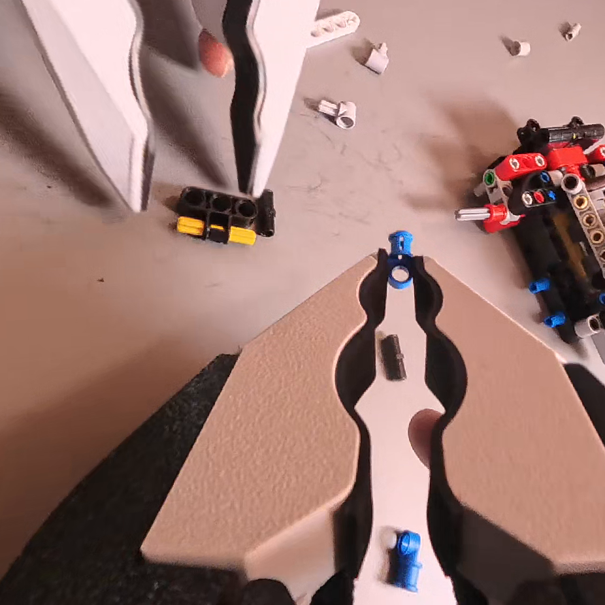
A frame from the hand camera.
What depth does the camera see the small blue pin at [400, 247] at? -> I'd estimate 0.145 m.
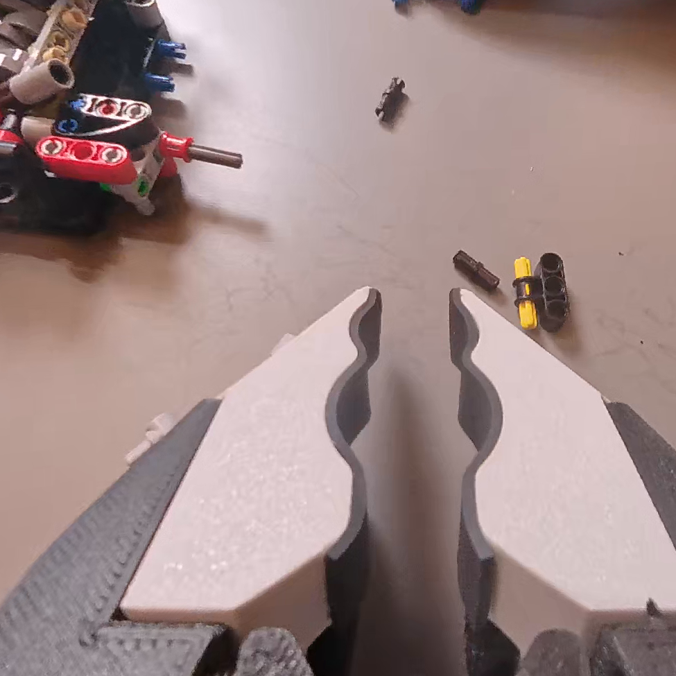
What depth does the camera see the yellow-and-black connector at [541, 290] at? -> I'd estimate 0.163 m.
